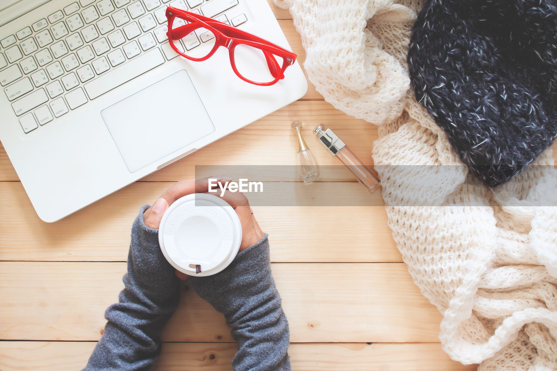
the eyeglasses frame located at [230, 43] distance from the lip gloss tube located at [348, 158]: 18.1 cm
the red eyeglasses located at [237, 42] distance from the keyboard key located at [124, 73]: 12.8 cm
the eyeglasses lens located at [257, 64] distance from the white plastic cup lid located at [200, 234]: 19.6 cm
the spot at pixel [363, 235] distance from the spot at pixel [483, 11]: 27.4 cm
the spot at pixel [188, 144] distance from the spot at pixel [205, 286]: 15.8 cm
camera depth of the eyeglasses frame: 46.0 cm
